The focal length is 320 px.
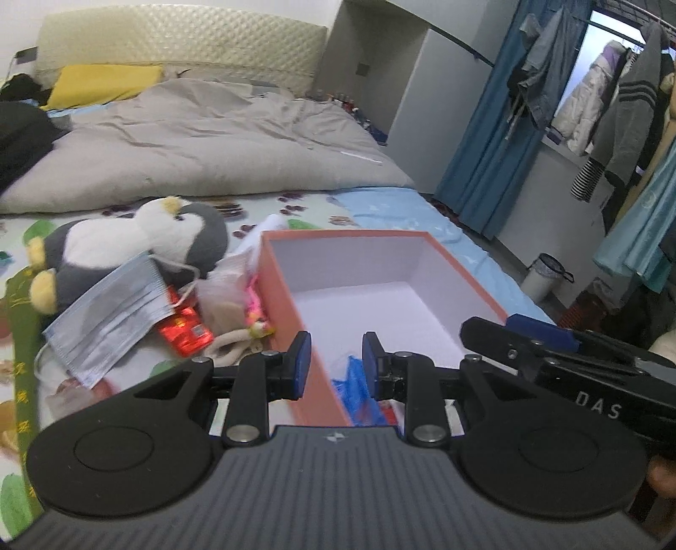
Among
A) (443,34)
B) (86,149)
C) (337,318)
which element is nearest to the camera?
(337,318)

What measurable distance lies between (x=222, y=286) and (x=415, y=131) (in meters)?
1.980

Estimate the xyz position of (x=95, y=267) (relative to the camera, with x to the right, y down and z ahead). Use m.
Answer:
(-0.295, 0.001, 0.302)

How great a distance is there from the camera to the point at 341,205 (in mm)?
803

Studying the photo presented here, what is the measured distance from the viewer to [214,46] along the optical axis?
1401mm

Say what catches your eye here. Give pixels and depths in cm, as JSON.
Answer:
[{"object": "grey-and-white plush penguin", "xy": [139, 241], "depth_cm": 36.8}, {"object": "coral-rimmed cardboard box", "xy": [283, 292], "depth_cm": 34.9}, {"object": "crinkly blue plastic packet", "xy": [352, 387], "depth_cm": 34.6}]

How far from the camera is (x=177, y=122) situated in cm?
76.3

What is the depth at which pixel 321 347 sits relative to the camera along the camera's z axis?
1.456 feet

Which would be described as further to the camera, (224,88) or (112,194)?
(224,88)

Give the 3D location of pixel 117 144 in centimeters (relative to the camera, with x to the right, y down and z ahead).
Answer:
(-57.9, -31.8, 64.0)

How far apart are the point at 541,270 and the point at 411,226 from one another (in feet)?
4.978

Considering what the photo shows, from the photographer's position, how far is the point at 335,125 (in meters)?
1.235

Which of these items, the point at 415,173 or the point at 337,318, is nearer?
the point at 337,318

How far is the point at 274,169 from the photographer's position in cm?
71.0

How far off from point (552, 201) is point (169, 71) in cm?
262.4

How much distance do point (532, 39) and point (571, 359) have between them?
213.6 cm

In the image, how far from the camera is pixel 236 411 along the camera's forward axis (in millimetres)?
68

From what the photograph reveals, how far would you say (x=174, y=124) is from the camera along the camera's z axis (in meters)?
0.758
